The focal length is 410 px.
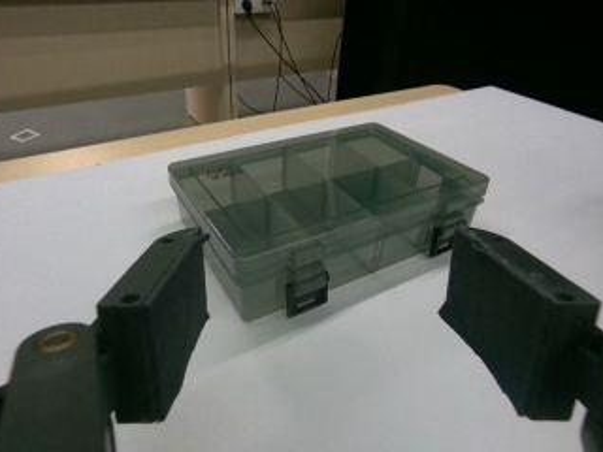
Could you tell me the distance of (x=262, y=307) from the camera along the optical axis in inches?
9.35

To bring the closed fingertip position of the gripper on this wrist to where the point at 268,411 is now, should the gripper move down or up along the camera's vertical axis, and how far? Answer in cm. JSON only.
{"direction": "down", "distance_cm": 8.2}

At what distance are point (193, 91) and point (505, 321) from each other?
221.6 cm

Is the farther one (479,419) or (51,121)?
(51,121)

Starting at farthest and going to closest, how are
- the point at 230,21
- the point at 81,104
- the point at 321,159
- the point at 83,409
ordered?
the point at 81,104, the point at 230,21, the point at 321,159, the point at 83,409

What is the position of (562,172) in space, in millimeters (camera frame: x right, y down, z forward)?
(274, -56, 431)

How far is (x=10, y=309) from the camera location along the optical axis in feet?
0.787

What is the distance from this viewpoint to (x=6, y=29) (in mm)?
1261

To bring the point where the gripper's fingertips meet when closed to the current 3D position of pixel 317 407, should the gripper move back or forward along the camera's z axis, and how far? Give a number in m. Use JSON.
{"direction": "forward", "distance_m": 0.086}

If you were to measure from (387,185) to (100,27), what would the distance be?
4.857 ft

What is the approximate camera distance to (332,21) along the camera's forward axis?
1.859m

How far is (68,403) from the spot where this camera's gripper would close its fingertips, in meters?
0.074

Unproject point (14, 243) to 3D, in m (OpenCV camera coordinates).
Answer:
(-0.207, 0.013, 0.290)

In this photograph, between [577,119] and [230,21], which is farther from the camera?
[230,21]

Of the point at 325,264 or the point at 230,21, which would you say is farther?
the point at 230,21

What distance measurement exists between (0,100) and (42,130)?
0.736 metres

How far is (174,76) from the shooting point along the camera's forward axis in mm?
1631

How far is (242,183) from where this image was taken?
312 millimetres

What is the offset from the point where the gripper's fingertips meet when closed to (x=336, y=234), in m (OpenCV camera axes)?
(0.012, -0.003, 0.123)

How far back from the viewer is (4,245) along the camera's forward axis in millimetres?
288

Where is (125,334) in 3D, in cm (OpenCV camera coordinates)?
(-3.0, 1.8, 6.9)

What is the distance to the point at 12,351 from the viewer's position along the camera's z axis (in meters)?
0.217

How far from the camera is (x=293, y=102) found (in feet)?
7.613

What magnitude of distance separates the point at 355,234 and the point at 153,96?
2.576 m

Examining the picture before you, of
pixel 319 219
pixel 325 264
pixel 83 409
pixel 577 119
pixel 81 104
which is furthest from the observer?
pixel 81 104

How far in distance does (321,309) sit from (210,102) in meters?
1.851

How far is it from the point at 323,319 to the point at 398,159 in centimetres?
17.7
